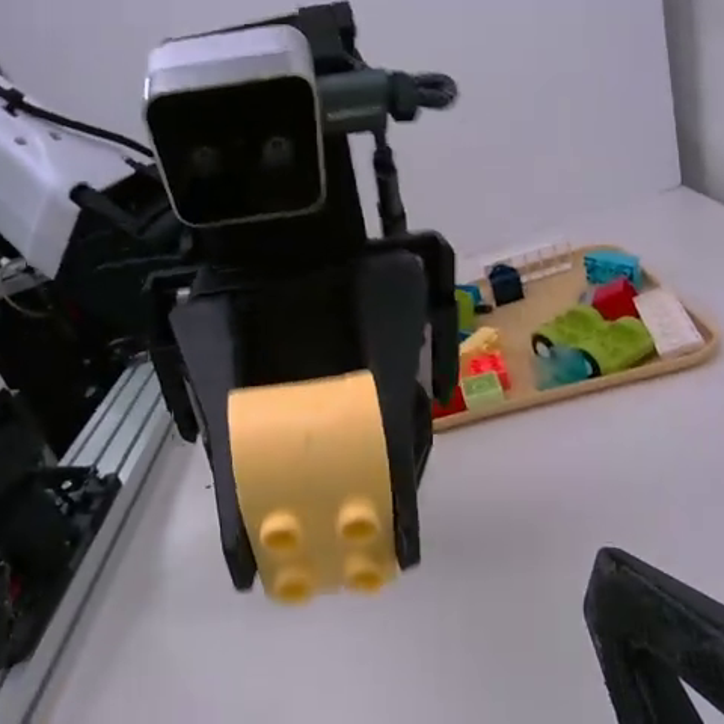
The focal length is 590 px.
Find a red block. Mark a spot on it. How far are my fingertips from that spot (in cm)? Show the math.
Where the fingertips would meet: at (298, 585), depth ≈ 9.5 cm
Red block: at (613, 300), depth ≈ 55.0 cm
Forward = object depth − fingertip depth = 55.0 − 9.5 = 45.5 cm
Right of the fingertips ≈ 29.7 cm
Down from the fingertips ≈ -9.9 cm
Straight-line distance = √(forward² + right² + down²) = √(45.5² + 29.7² + (-9.9)²) = 55.2 cm
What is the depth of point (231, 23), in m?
0.703
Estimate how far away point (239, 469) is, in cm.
12.1
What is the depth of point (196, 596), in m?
0.465
